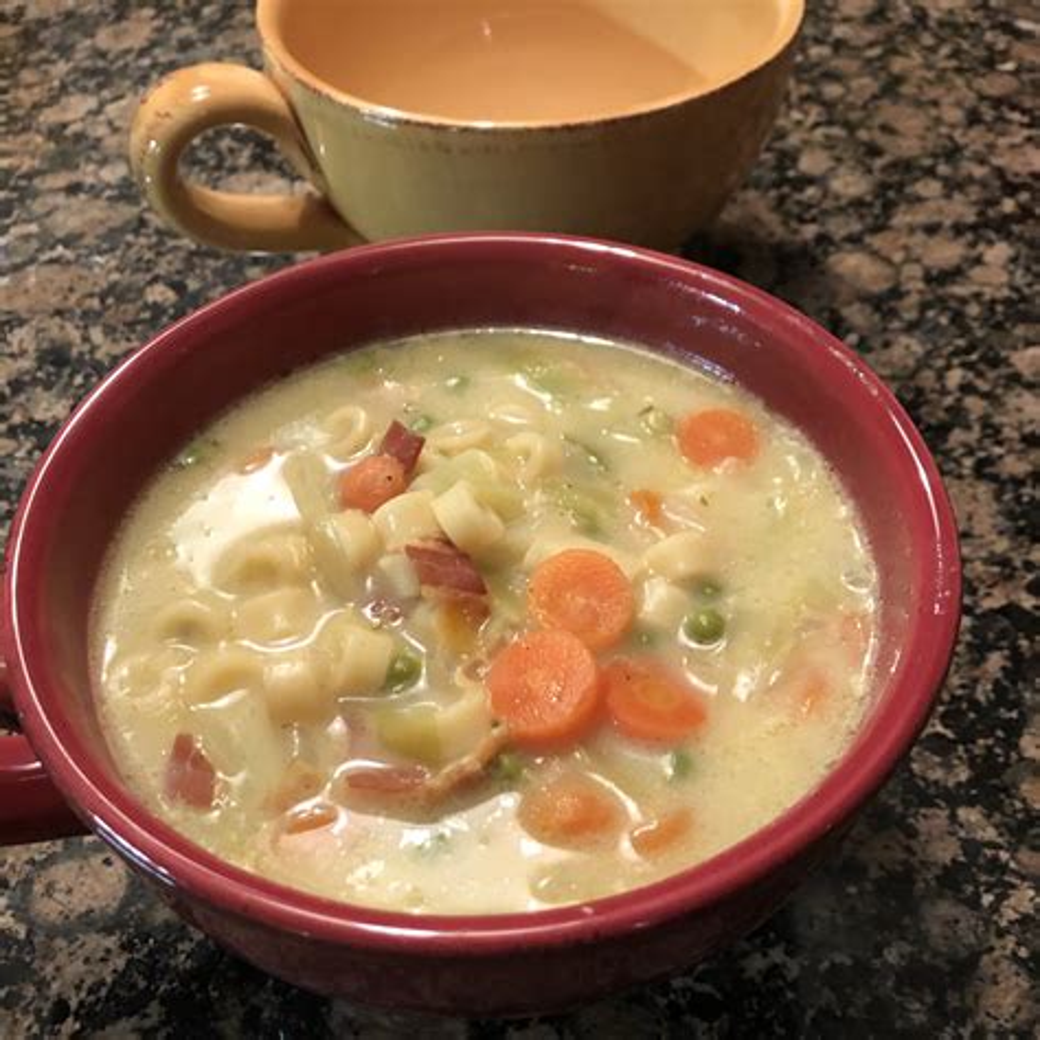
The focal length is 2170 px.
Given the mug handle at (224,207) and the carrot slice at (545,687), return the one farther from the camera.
mug handle
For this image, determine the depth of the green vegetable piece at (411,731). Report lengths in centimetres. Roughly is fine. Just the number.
29
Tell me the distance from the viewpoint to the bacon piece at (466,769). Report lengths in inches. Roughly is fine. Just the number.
11
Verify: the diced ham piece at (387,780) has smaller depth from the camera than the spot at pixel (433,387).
Yes
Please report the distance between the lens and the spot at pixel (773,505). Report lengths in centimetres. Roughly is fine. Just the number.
33
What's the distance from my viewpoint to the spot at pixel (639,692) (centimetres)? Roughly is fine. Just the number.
30
